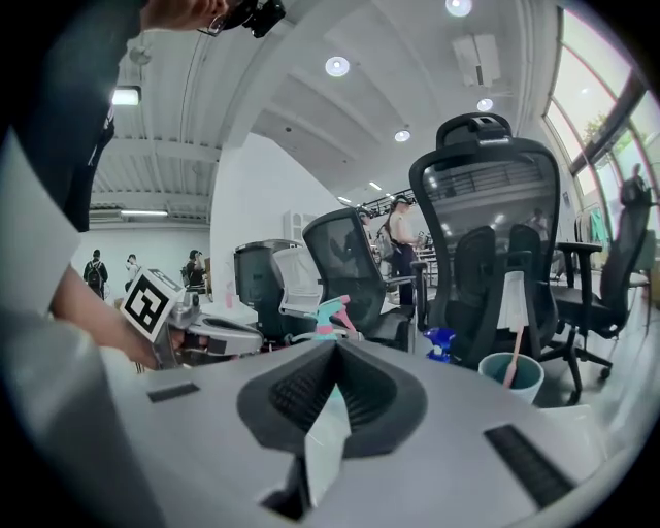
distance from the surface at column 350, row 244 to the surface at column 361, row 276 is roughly 16.7 centimeters
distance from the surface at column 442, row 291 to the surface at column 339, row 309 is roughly 38.1 centimeters
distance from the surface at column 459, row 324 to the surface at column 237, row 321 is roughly 104.7 centimeters
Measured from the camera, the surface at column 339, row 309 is 28.9 centimeters away.
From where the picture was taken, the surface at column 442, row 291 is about 45.1 centimeters away.
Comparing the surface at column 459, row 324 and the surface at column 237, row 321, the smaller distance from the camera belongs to the surface at column 459, row 324.
